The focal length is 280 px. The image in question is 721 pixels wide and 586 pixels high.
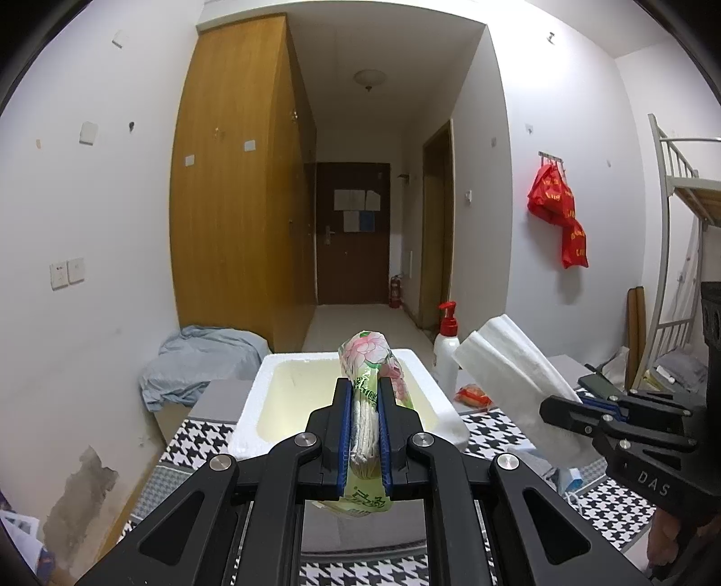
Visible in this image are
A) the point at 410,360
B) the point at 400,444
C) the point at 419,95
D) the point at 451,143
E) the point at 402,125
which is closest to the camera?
the point at 400,444

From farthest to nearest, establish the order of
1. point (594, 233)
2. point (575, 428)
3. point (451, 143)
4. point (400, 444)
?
point (451, 143) → point (594, 233) → point (575, 428) → point (400, 444)

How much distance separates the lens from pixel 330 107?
2587 mm

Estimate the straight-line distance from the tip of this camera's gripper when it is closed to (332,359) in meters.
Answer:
0.192

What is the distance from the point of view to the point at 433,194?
2.609 meters

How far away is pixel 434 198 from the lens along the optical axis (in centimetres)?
262.1

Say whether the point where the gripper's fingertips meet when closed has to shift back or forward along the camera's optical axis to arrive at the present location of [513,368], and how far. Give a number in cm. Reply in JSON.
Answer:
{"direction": "forward", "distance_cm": 2.8}

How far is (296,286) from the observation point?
2.246 metres

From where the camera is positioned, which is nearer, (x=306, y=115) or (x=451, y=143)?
(x=451, y=143)

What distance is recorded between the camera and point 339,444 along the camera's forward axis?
0.242 ft

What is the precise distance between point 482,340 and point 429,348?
95.73 inches

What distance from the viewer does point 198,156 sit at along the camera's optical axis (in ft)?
3.667

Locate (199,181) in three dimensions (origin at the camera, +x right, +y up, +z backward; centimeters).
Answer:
(-86.6, 70.1, -116.3)

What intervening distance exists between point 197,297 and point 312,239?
2.264m

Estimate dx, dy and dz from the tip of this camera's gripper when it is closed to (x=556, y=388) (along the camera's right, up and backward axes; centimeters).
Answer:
(12.3, -1.3, -0.9)

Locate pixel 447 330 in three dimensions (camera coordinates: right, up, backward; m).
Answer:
(0.131, -0.026, -0.415)

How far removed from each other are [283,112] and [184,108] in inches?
24.95

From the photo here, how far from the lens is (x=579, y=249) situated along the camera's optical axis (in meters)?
1.215

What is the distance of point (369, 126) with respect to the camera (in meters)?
3.238

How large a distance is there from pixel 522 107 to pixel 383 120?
8.005 feet

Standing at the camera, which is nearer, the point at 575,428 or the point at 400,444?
the point at 400,444

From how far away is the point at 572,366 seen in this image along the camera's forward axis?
573 millimetres

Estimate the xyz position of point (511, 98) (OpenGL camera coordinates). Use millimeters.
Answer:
(842, 1217, -1040)

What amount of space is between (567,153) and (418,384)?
5.963ft

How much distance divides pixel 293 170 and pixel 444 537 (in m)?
2.268

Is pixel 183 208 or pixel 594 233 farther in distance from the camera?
pixel 594 233

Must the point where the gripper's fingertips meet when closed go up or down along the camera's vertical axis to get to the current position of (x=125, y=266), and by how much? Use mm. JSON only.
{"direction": "up", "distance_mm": 241}
